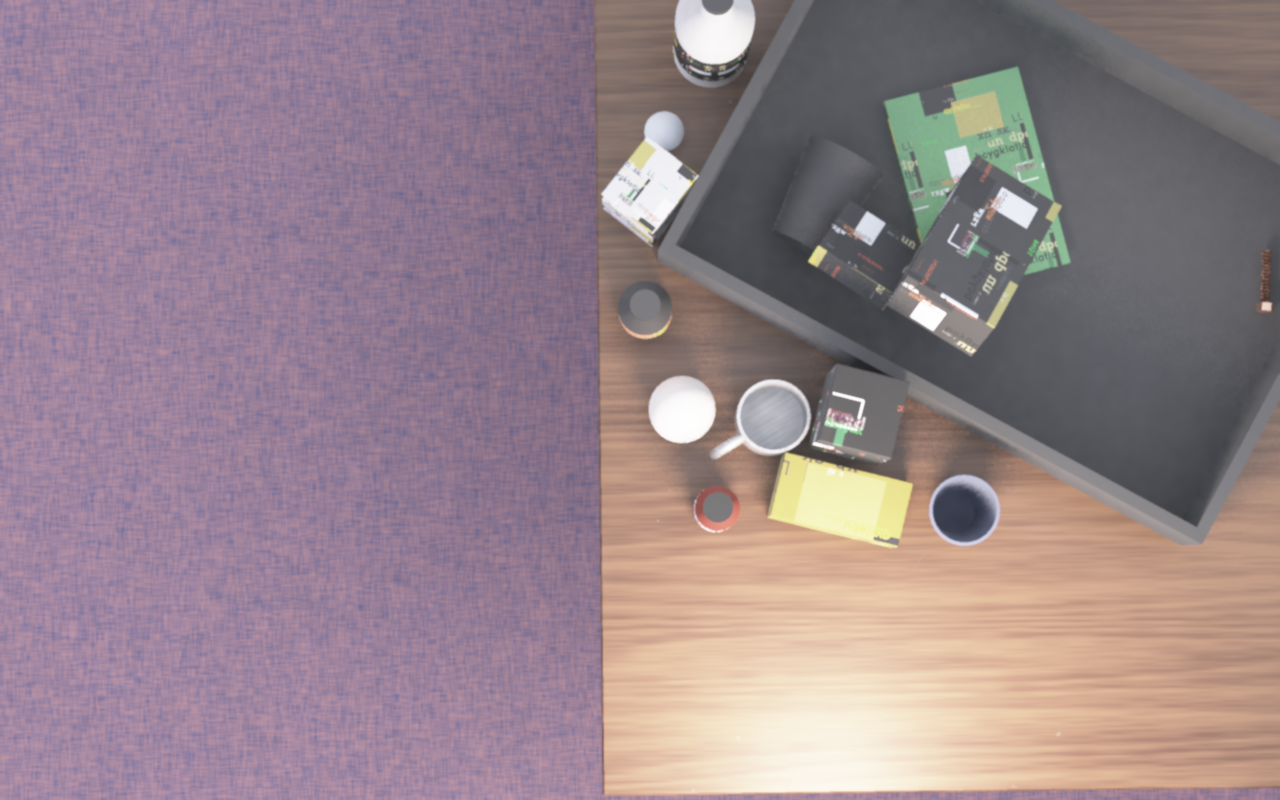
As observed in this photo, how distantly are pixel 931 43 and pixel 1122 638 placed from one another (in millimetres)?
632

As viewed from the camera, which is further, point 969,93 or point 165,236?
point 165,236

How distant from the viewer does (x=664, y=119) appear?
3128mm

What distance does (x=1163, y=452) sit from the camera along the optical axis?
314.4 centimetres

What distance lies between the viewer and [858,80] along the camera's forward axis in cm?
316.5

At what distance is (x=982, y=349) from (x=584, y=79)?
0.971 m

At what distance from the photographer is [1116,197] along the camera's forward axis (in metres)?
3.158

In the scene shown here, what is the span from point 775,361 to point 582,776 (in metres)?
0.932

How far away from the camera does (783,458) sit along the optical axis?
309.0cm

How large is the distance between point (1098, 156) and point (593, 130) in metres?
0.951

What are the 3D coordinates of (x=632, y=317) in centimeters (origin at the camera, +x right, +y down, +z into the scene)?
(-0.7, -8.1, 306.0)

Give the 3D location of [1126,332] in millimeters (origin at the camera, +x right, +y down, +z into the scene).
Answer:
(491, -68, 3151)

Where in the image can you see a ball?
(682, 409)

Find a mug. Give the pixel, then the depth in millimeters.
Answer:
[769,420], 3145 millimeters

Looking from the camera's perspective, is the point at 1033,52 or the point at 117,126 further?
the point at 117,126

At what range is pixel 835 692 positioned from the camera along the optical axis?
3.135m

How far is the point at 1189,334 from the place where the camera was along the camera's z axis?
10.338ft

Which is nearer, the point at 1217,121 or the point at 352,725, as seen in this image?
the point at 1217,121

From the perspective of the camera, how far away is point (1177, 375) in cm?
314.9
